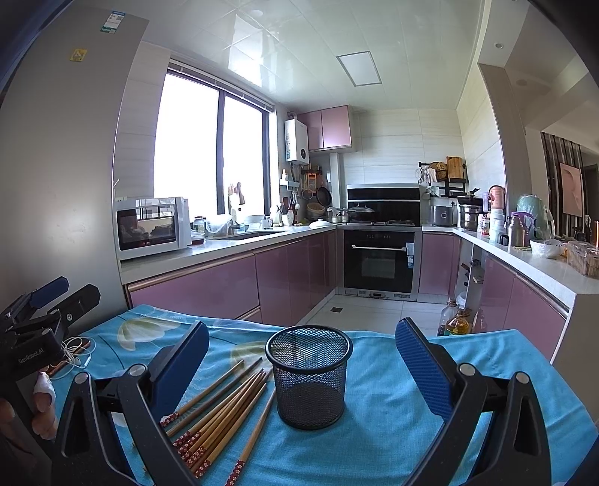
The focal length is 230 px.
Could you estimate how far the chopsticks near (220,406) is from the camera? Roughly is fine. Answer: 23 cm
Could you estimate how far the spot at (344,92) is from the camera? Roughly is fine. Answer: 202 cm
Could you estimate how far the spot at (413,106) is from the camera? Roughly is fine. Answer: 213 cm
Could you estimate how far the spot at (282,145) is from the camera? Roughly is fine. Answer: 245 cm
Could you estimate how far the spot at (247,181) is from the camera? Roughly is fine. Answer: 223 cm
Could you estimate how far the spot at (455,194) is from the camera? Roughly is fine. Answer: 221 cm
